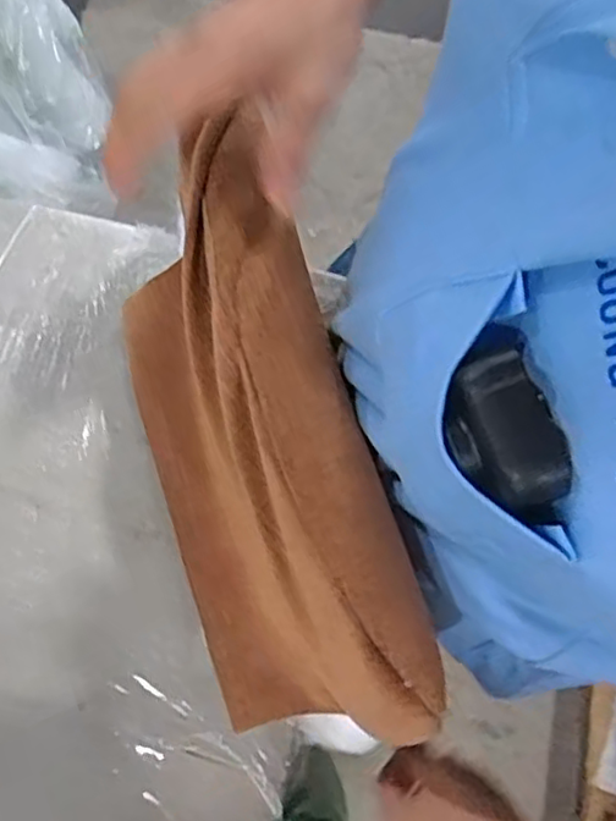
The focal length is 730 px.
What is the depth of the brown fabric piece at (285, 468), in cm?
48.5
